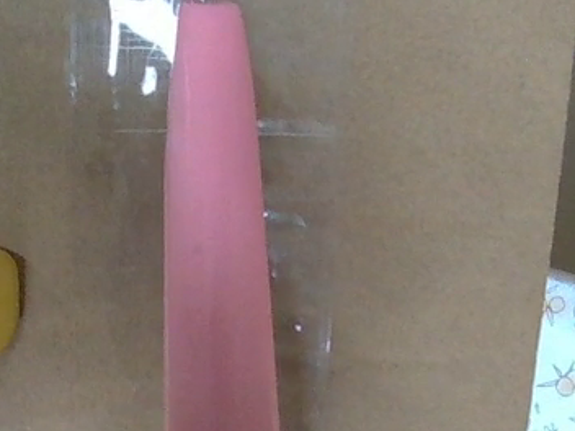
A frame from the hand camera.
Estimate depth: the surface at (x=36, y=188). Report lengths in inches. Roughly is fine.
The depth of the surface at (x=36, y=188) is 4 in.
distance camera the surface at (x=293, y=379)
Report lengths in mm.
The surface at (x=293, y=379) lies at roughly 114 mm from the camera.
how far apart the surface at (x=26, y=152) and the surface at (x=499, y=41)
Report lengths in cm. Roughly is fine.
Straight-line distance, the surface at (x=26, y=152) to the surface at (x=499, y=41): 8 cm.
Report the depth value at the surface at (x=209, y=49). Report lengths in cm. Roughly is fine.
The camera is separated from the surface at (x=209, y=49) by 7 cm.
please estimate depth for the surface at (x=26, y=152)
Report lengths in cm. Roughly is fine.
The estimated depth of the surface at (x=26, y=152) from the camera is 10 cm.
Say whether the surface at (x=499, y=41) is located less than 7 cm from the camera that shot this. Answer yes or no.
No.
